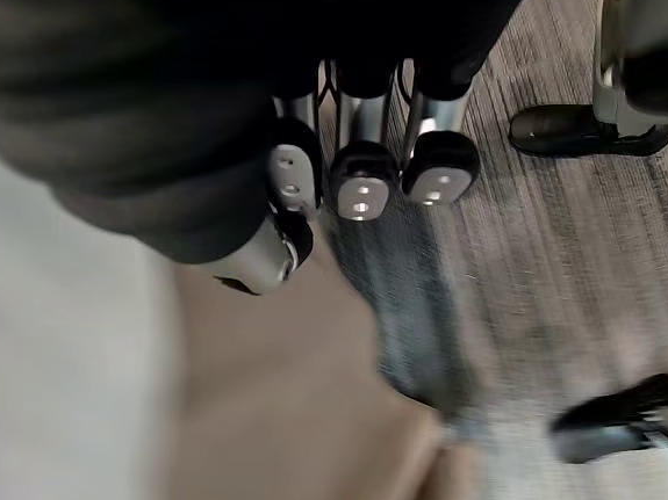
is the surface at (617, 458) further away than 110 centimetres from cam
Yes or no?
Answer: No.
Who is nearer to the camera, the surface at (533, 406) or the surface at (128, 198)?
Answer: The surface at (128, 198).
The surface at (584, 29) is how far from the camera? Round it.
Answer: 50 centimetres.
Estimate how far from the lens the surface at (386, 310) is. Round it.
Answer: 58 centimetres.
